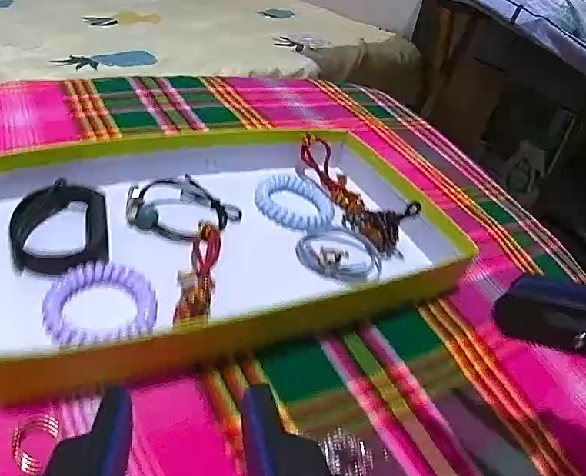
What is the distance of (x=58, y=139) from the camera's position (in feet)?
1.049

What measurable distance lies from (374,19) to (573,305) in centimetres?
140.9

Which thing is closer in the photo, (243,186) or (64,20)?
(243,186)

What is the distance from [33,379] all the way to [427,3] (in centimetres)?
140.8

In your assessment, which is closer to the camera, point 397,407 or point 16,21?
point 397,407

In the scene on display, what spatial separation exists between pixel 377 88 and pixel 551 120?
0.588m

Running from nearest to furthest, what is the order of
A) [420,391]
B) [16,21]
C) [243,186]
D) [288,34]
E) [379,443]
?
[379,443], [420,391], [243,186], [16,21], [288,34]

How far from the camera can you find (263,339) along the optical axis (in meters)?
0.212

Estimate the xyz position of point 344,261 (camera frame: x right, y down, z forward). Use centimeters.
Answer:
(3.1, 1.4, 28.7)

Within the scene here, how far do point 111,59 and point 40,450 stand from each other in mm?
678

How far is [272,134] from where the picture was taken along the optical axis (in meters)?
0.338

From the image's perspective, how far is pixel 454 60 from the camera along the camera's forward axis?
104.0 centimetres

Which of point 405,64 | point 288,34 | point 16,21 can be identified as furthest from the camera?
point 405,64

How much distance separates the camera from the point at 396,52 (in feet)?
3.899

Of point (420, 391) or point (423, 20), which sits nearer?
point (420, 391)

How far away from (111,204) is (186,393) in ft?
0.443

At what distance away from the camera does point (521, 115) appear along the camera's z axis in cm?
130.4

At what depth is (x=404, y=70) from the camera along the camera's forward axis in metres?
1.199

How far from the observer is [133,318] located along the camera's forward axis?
205 mm

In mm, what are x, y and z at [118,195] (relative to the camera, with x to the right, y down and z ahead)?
(-107, -27, 278)

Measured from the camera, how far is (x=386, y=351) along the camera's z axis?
244 mm

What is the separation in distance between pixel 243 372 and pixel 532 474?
164mm

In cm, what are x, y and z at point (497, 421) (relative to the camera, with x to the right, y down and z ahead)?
(11.6, 9.4, 22.7)
